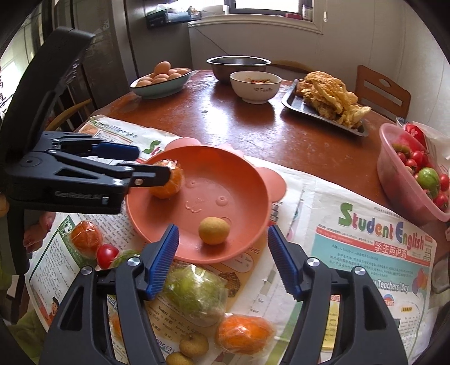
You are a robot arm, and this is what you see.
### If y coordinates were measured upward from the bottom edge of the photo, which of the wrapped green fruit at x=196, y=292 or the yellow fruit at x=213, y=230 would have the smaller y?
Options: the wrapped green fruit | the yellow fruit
the wrapped green fruit

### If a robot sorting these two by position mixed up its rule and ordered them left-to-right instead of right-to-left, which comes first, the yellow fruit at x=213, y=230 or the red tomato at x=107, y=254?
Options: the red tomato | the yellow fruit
the red tomato

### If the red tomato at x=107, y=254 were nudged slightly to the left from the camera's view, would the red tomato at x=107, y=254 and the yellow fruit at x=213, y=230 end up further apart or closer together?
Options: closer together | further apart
further apart

